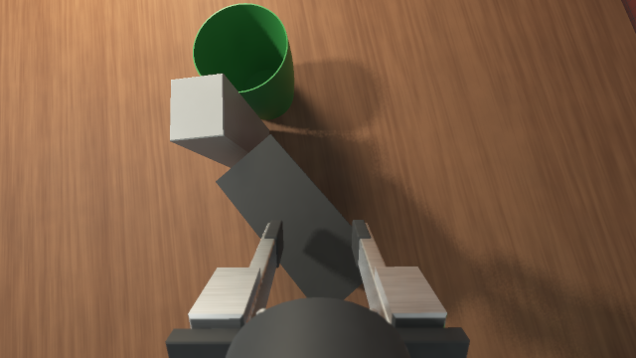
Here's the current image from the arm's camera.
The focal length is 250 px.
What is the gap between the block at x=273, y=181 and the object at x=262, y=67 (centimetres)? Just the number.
5.5
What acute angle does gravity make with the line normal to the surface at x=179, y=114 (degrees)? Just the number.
0
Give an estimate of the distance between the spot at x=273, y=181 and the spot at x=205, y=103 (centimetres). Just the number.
8.1
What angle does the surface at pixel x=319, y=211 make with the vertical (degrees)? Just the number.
90
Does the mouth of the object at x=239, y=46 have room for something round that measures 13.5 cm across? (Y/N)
N
